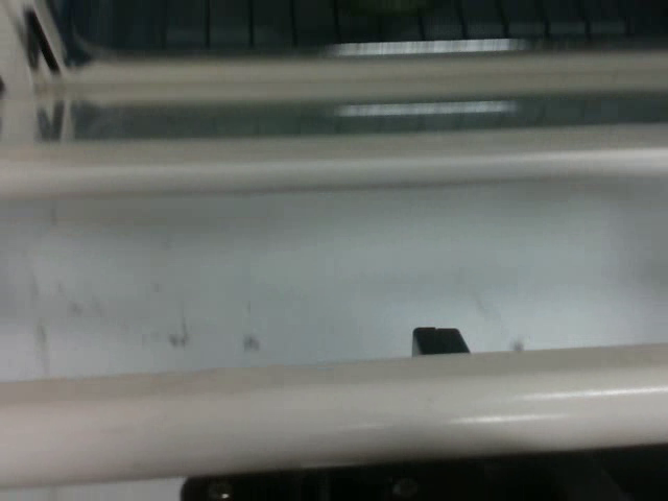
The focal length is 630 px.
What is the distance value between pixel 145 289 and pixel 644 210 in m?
0.276

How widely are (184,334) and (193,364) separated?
0.054 feet

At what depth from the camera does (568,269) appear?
0.338 metres

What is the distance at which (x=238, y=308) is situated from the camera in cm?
31.7

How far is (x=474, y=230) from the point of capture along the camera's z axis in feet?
1.137

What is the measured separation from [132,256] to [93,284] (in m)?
0.023

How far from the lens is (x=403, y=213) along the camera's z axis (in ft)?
1.144

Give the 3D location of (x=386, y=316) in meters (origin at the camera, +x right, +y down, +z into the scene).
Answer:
(0.026, 0.034, 0.320)

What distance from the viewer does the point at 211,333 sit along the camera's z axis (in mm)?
311

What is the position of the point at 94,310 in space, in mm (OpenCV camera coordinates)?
(-118, 30, 312)

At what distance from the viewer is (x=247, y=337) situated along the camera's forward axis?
1.019 feet

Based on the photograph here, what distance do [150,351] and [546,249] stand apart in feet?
0.696

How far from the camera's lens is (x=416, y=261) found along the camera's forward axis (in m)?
0.336

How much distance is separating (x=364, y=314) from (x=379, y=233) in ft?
0.159

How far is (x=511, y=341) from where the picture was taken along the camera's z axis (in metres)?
0.318

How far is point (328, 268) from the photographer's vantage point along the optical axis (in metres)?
0.331

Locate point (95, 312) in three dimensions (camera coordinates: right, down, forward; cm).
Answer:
(-11.7, 3.1, 31.2)

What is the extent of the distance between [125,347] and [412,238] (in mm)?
157
